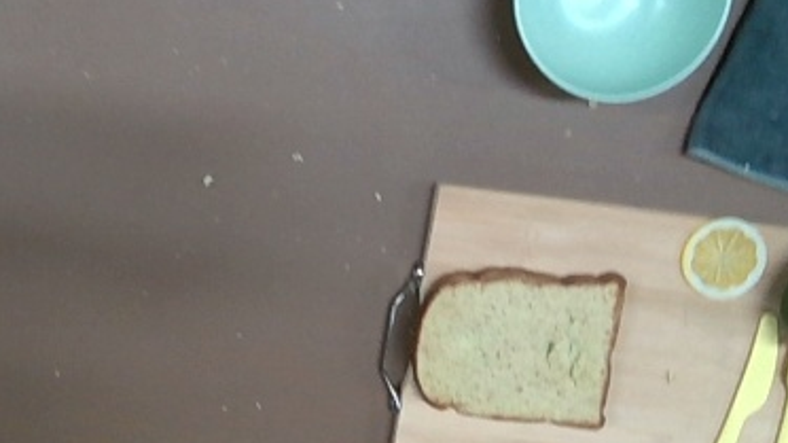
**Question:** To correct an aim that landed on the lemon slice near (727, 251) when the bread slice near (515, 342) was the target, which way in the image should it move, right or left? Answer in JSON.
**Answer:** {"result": "left"}

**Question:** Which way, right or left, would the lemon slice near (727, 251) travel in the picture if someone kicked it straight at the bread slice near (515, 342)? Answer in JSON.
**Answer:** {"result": "left"}

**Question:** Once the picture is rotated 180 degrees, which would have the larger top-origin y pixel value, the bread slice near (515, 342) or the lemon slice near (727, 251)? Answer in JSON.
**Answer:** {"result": "the lemon slice"}

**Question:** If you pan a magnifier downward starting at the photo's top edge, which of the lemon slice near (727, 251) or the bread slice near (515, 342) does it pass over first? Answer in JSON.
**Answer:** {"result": "the lemon slice"}

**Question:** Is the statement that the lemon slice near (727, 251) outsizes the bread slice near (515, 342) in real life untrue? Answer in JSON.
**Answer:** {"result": "yes"}

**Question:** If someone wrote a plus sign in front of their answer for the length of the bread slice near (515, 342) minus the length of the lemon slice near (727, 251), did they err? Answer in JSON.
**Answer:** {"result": "no"}

